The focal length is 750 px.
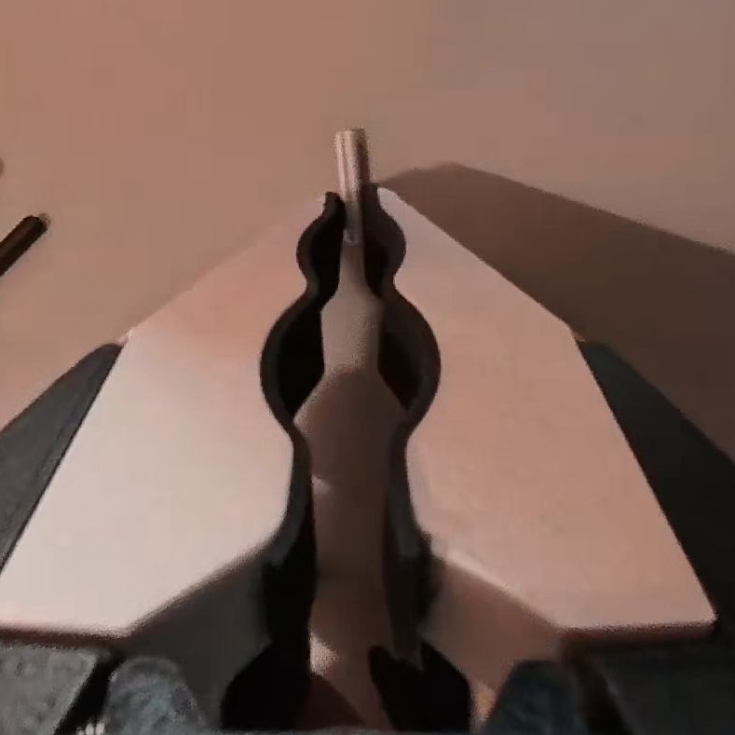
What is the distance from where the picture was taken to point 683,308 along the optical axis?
0.139 metres

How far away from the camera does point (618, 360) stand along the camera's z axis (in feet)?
0.306

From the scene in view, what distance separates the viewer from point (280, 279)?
0.345 feet

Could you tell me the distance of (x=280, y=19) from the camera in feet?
0.510

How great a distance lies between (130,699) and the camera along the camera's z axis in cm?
6.1
